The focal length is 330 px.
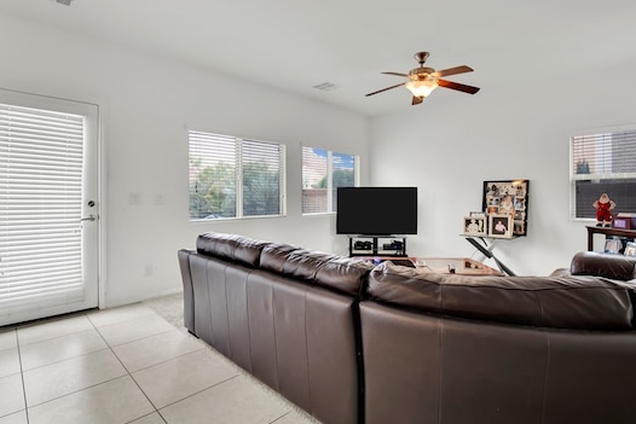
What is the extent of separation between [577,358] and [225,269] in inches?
72.8

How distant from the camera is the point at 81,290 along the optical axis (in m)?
3.31

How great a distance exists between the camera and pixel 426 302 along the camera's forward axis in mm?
1294

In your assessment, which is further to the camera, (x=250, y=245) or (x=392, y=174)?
(x=392, y=174)

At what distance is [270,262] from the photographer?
1964mm

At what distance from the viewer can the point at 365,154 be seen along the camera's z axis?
20.8 ft

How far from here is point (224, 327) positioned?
2.34m

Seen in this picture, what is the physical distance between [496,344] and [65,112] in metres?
3.83

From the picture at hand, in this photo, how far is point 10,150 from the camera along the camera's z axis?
287 centimetres

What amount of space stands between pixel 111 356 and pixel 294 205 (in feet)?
10.4

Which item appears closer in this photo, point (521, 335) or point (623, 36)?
point (521, 335)

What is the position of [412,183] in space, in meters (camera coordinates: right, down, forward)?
(1.65, -0.51, 5.78)

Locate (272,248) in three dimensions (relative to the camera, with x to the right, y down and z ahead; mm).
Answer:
(-274, 215, 2028)

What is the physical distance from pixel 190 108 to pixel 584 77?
4862mm

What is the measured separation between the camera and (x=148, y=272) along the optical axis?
3.72 meters

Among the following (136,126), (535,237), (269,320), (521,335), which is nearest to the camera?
(521,335)

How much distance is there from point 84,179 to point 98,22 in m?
1.45

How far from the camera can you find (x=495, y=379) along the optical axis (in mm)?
1149

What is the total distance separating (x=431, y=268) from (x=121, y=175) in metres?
3.32

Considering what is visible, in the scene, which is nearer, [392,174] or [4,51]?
[4,51]

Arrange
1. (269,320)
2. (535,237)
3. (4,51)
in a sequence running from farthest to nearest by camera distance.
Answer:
(535,237)
(4,51)
(269,320)

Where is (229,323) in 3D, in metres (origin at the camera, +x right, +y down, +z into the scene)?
(-0.60, 0.74, 2.27)

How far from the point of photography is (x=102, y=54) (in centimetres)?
330
